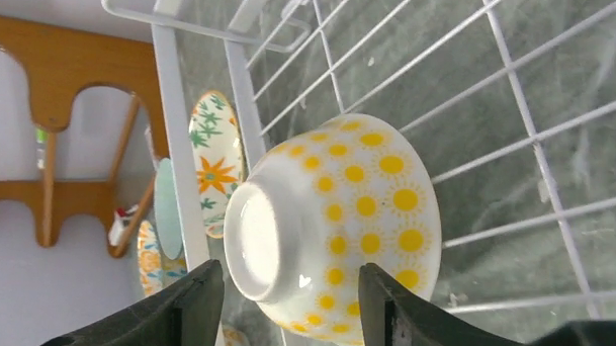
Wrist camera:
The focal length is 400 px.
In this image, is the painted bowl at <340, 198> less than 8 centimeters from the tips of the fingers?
Yes.
